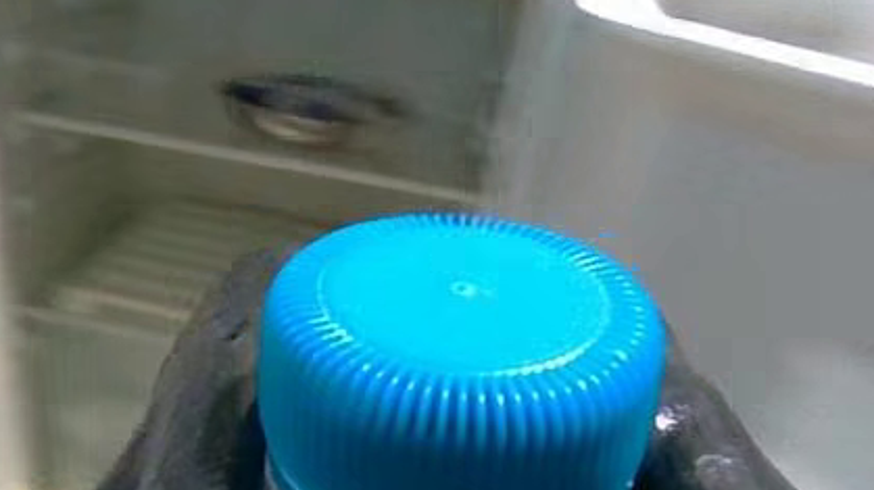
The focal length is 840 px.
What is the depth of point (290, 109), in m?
0.689
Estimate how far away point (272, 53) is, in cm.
86.7
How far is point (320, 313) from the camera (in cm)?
6.4
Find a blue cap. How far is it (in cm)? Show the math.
Location: (459, 365)
Edge pixels: (259, 380), (651, 419)
Size in pixels = √((651 − 259)² + (419 − 380)²) = 394 px
True size ≈ 3.0 cm
Depth = focal length × true size ÷ size in pixels = 840 × 3.0 ÷ 394 = 6.4 cm
